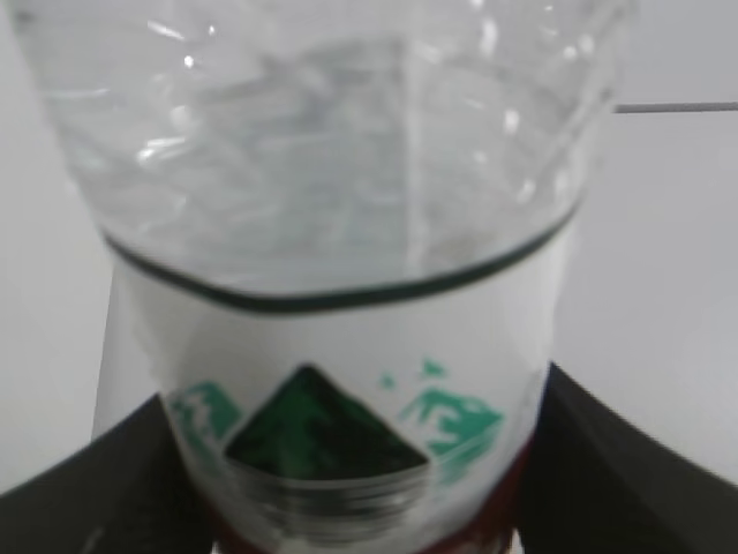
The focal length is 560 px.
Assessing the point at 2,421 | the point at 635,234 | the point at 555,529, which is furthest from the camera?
the point at 635,234

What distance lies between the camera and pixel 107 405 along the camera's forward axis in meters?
0.338

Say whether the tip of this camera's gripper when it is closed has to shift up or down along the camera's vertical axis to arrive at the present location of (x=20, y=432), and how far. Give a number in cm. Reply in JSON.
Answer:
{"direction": "down", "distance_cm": 5.6}

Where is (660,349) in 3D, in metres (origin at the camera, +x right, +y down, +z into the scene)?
(0.134, 0.043, 0.265)

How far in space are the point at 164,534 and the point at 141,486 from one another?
1.2 centimetres

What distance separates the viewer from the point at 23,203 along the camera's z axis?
0.278 meters

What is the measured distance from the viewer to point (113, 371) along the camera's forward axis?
34.8 cm

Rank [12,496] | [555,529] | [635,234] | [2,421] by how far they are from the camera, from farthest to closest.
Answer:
[635,234] → [2,421] → [555,529] → [12,496]

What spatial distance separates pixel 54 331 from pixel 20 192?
0.074m

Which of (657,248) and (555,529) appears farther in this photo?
(657,248)

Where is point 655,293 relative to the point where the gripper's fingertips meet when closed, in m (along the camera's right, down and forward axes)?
(0.139, -0.007, 0.155)

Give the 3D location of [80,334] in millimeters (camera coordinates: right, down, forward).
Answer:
(-166, 44, 324)

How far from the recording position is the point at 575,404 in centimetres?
9.0

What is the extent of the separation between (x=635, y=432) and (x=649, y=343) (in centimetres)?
20.5

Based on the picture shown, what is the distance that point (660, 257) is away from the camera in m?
0.283

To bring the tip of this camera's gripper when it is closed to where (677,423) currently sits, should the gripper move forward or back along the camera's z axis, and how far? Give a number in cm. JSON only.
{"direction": "forward", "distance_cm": 13.2}

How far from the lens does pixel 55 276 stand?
0.991 feet

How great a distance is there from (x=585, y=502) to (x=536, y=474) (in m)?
0.019

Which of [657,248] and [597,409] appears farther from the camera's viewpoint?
[657,248]

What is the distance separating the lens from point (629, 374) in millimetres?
263

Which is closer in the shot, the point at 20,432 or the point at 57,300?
the point at 20,432

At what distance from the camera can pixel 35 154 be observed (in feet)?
0.953

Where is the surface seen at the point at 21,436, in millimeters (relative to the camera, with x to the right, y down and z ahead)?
(-163, 84, 266)

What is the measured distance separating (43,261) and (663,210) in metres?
0.319

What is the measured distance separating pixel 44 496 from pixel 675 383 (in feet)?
0.858

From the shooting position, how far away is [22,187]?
27.8cm

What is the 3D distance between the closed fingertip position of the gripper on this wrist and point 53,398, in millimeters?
242
